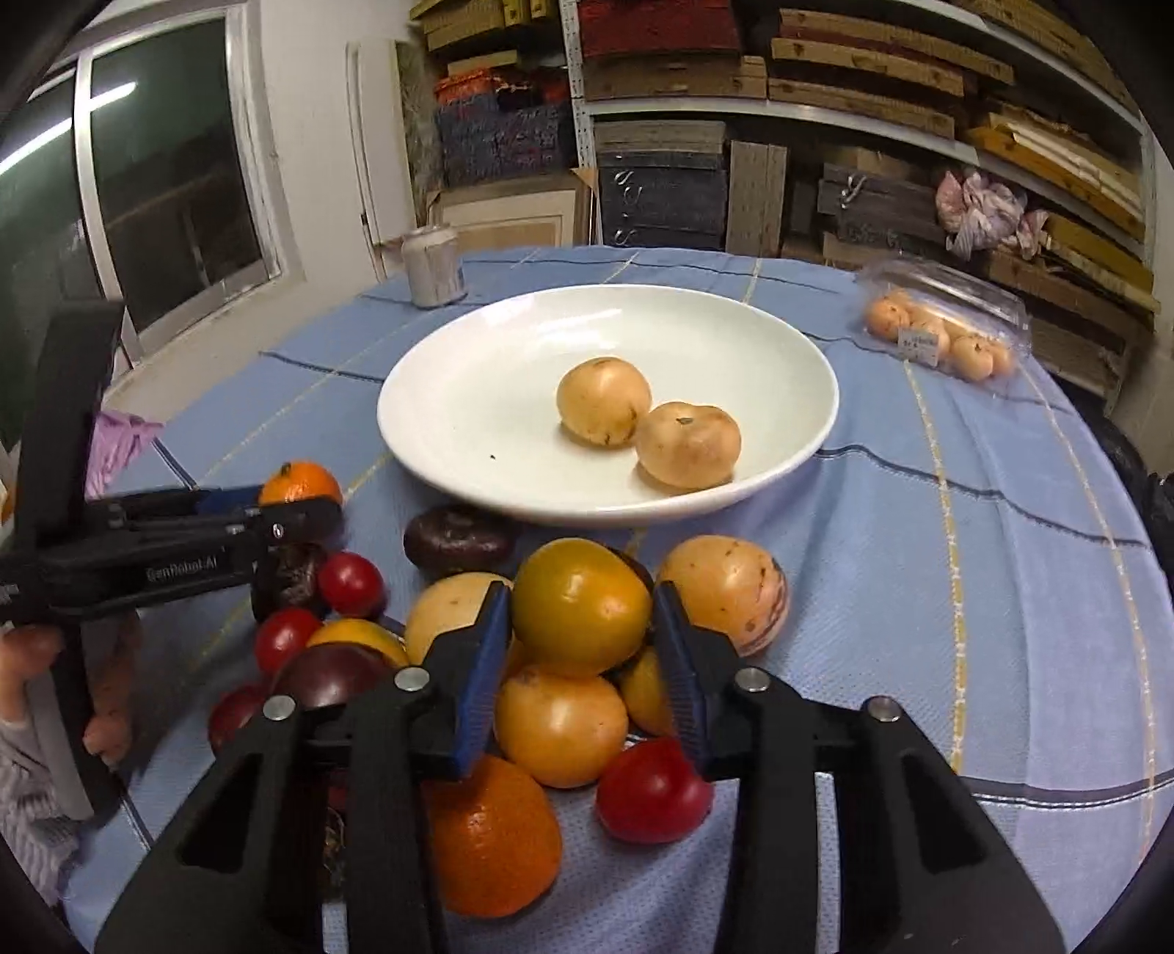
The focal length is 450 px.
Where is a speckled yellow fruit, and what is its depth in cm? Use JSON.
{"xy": [727, 591], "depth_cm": 12.2}
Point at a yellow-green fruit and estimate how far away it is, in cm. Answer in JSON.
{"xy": [579, 606], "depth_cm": 10.8}
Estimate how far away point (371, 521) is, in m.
0.214
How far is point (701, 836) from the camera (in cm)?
9.9
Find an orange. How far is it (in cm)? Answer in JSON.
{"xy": [491, 836], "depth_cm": 7.6}
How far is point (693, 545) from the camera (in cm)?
13.7
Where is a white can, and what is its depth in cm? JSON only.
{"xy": [433, 264], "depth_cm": 43.1}
